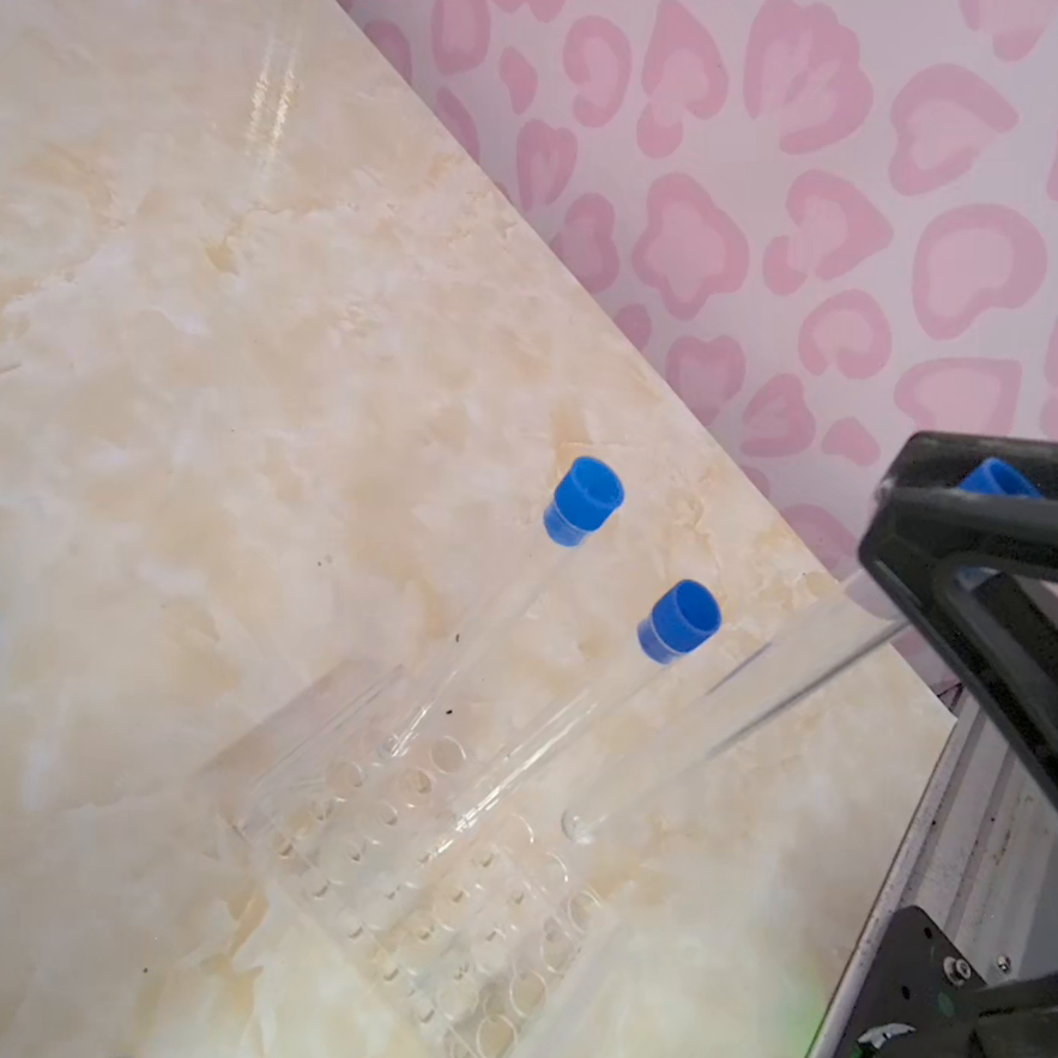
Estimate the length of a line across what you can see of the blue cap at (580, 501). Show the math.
Real size ≈ 2.3 cm
Opposite edges: (550, 537), (609, 468)
Apparent size = √((609 - 550)² + (537 - 468)²) = 91 px
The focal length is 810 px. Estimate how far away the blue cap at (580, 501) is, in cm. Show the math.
Depth = focal length × real size / apparent size = 810 × 2.3 / 91 = 20.5 cm
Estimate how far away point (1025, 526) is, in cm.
12.8
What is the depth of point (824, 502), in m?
0.590
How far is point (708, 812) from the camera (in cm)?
39.7
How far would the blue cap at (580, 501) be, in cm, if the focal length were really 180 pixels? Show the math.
Depth = focal length × real size / apparent size = 180 × 2.3 / 91 = 4.5 cm
